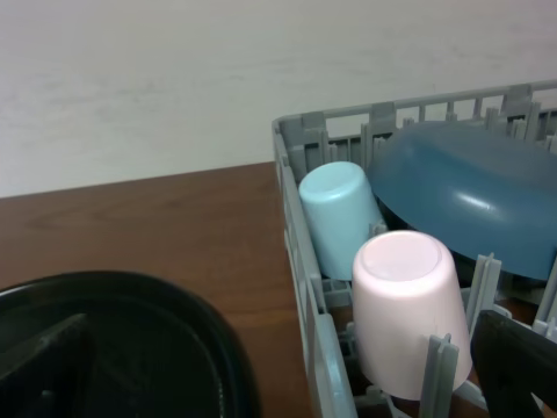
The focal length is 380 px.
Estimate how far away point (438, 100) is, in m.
0.50
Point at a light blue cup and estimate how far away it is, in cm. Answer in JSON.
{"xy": [339, 204], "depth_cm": 29.6}
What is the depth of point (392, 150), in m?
0.32
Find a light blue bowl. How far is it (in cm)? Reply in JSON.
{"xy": [489, 193], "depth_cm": 25.7}
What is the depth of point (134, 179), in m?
0.63
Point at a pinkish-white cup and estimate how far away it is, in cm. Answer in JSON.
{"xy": [409, 308], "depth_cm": 19.8}
